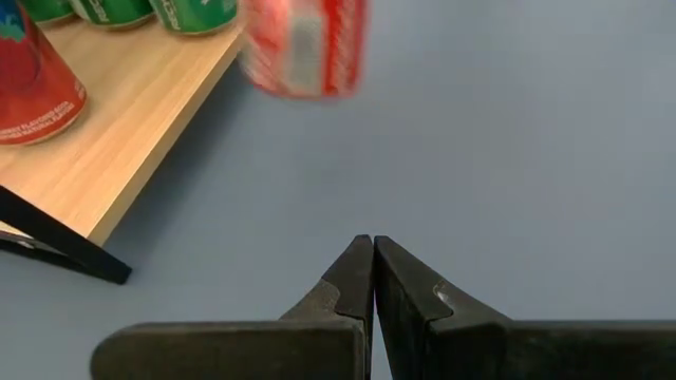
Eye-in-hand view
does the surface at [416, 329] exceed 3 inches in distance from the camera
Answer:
no
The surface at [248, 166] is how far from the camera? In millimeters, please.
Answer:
~264 millimeters
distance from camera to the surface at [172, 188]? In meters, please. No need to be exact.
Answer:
~0.25 meters
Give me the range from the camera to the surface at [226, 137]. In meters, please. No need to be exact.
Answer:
~0.28 meters
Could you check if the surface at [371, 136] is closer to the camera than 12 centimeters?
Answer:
no
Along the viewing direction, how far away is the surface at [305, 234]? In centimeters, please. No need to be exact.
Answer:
~23 centimeters
